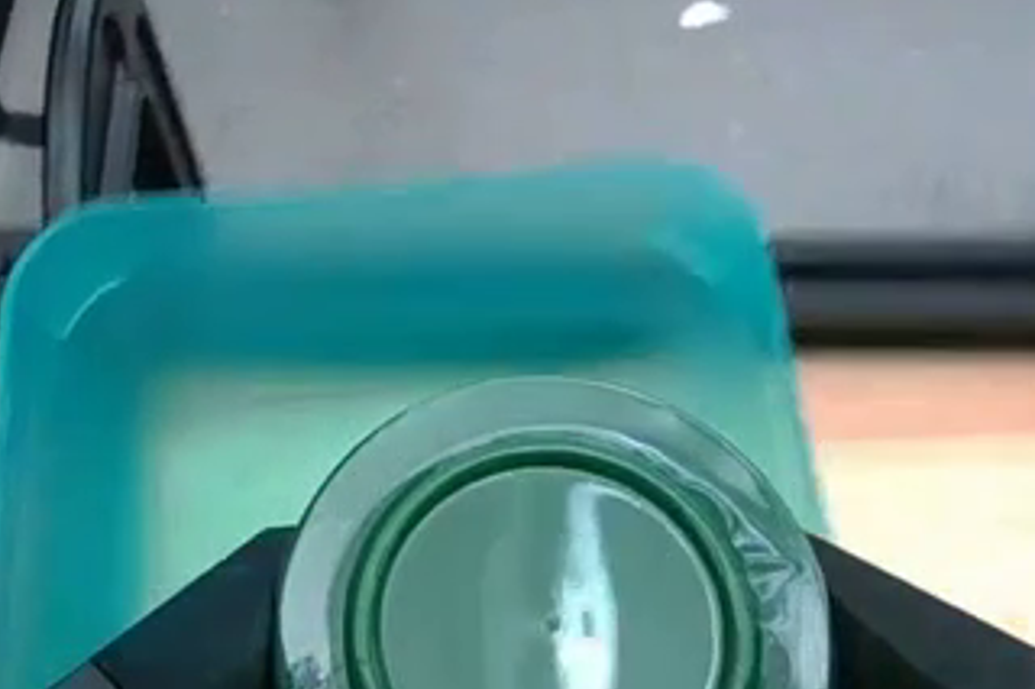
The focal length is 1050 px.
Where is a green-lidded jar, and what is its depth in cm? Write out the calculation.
Position in the image: (554, 622)
Endpoints: (279, 656), (829, 656)
Apparent size = 829 - 279 = 550 px
Physical size ≈ 4.1 cm
Distance from the camera = focal length × physical size / apparent size = 1050 × 4.1 / 550 = 7.8 cm
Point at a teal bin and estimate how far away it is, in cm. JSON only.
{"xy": [231, 328], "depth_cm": 20.7}
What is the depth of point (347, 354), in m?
0.214
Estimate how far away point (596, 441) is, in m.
0.084
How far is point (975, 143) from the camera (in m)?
1.259
